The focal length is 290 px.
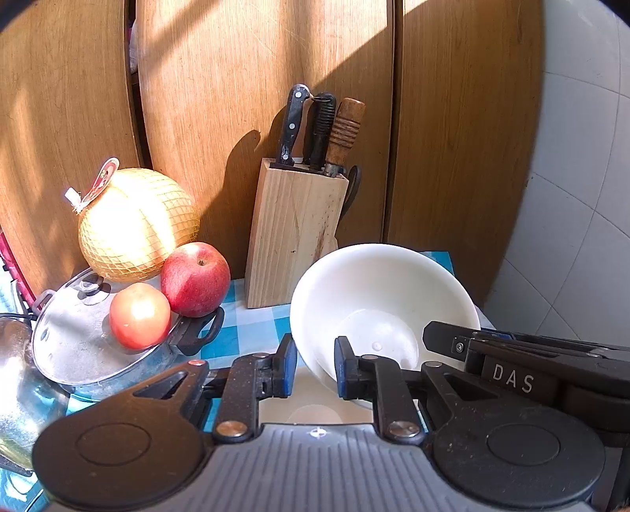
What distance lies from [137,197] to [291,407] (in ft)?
0.93

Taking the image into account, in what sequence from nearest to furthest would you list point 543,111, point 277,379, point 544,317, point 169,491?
1. point 169,491
2. point 277,379
3. point 543,111
4. point 544,317

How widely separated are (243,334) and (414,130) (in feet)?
1.34

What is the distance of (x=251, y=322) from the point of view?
0.42 m

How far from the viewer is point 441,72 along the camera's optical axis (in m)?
0.35

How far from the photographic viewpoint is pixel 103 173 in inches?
9.89

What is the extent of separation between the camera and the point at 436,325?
161mm

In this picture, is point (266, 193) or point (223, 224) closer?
point (266, 193)

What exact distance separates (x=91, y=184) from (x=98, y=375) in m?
0.29

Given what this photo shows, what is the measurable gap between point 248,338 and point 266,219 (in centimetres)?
16.5

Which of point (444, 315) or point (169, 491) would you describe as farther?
point (444, 315)

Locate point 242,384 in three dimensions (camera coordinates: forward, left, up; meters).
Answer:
(0.081, 0.022, -0.033)

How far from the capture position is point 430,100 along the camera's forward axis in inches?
15.11

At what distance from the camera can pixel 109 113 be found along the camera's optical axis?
292 mm

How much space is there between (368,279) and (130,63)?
16.71 inches

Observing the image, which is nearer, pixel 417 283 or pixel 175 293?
pixel 417 283

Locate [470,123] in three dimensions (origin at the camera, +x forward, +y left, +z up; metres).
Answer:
(0.419, -0.270, 0.264)

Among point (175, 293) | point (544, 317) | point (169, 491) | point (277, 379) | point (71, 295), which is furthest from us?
point (544, 317)

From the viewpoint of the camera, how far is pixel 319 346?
0.511 ft

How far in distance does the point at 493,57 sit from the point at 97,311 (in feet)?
2.38

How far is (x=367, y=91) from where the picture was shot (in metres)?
0.37

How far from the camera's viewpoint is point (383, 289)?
0.18m

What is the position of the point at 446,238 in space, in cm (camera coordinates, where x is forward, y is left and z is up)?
(56.0, -26.4, 7.2)
